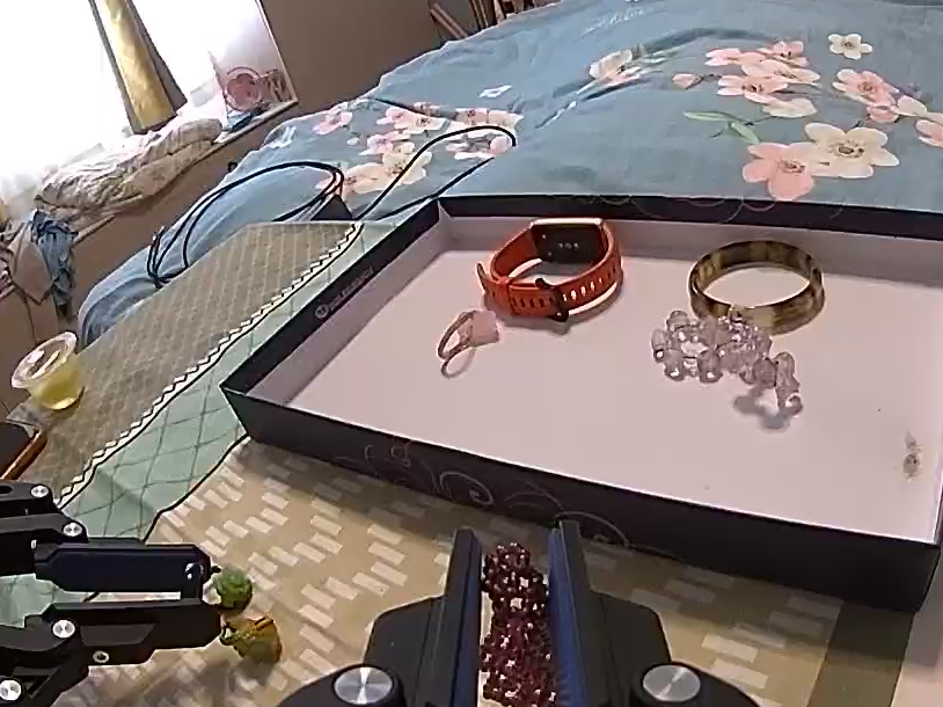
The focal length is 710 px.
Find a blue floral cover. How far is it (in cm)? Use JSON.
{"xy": [940, 52], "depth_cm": 76.1}
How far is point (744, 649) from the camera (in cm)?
18.3
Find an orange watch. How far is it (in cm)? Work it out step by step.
Pixel: (553, 240)
Endpoints: (492, 304), (613, 234)
Size in the image = √((613 - 492)² + (304 - 234)²) = 140 px
Real size ≈ 7.2 cm
Distance = focal length × real size / size in the image = 710 × 7.2 / 140 = 36.5 cm
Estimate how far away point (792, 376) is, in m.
0.261
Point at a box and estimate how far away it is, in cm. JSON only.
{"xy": [553, 423], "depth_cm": 28.0}
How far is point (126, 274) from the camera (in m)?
1.005
